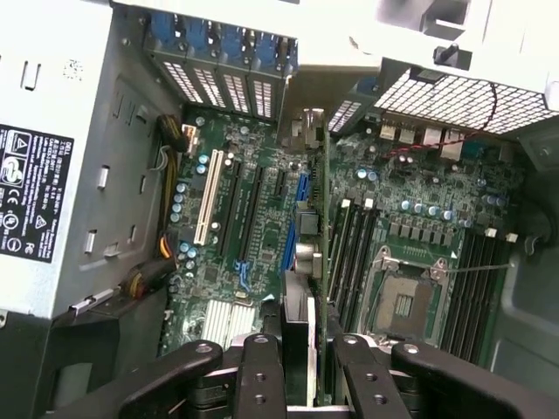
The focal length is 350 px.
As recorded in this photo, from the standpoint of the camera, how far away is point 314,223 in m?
0.13

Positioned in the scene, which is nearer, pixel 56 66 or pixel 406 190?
pixel 56 66

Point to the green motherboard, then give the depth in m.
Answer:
(252, 219), 0.312 m

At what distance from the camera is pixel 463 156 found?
32.4 centimetres

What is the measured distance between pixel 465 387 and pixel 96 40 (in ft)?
0.69

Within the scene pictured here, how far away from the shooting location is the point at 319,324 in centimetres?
12.6

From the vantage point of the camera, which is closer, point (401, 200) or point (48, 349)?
point (48, 349)

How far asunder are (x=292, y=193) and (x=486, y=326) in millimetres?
226

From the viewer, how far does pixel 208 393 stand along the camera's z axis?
97mm

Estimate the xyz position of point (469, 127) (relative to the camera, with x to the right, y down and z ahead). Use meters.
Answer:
(0.159, -0.072, 0.284)

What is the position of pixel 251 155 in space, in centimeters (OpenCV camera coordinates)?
(-2.5, -5.4, 32.0)

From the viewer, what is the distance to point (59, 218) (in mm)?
174

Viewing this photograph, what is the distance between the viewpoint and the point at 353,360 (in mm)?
98

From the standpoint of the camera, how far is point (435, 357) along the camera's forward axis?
0.325 feet

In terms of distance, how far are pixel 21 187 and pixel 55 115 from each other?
1.59 inches

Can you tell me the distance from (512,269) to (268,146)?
0.850ft

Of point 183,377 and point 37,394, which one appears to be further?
point 37,394

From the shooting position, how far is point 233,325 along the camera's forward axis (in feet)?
1.03
